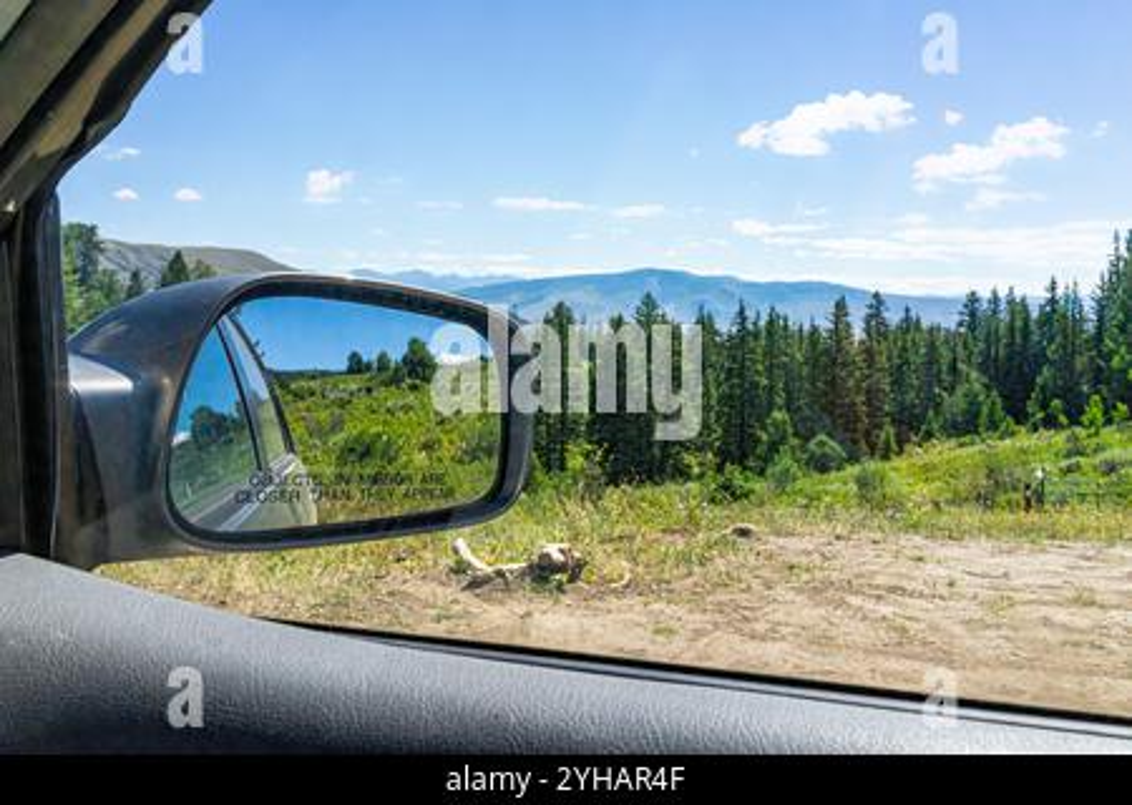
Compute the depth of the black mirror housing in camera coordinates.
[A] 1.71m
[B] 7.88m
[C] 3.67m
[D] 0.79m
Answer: [D] 0.79m
